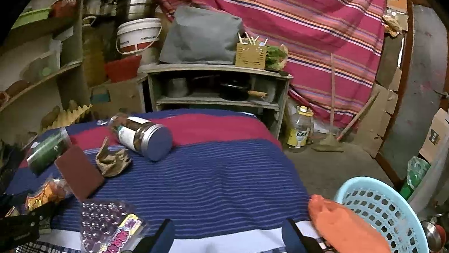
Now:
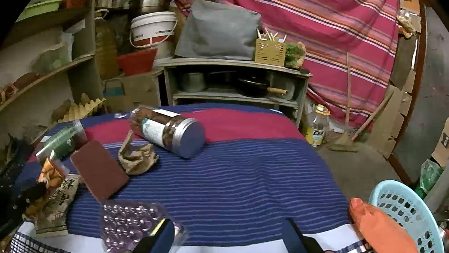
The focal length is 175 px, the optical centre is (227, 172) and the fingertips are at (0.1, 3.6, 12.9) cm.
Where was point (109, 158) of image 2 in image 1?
[87, 162]
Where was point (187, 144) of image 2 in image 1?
[154, 148]
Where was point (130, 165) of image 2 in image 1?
[105, 168]
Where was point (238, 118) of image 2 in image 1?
[207, 122]
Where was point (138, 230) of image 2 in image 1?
[108, 223]
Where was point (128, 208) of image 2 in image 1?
[101, 205]
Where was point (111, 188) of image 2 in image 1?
[89, 189]
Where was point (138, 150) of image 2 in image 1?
[113, 155]
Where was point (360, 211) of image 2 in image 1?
[317, 207]
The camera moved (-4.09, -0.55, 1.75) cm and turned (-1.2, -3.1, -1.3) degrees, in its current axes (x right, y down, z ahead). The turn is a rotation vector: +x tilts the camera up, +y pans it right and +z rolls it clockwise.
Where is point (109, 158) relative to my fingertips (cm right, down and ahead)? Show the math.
Same point in image 1: (87, 162)
Lens distortion: too large to triangulate
Estimated depth ~ 19.7 cm
Right of the camera ~ -16.0 cm
Down from the camera ~ -1.9 cm
Offset = (right, down, depth) - fingertips = (-16.0, -1.9, 19.7) - (0.1, 3.6, 12.9) = (-16.1, -5.5, 6.8) cm
If I closed now, would that point be between the fingertips? no
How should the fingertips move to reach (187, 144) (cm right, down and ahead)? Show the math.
Same point in image 1: (154, 148)
Lens distortion: too large to triangulate
Estimated depth ~ 23.4 cm
Right of the camera ~ -5.5 cm
Down from the camera ~ -3.9 cm
Offset = (right, down, depth) - fingertips = (-5.5, -3.9, 23.4) - (0.1, 3.6, 12.9) = (-5.6, -7.5, 10.5) cm
If I closed now, would that point be between the fingertips? no
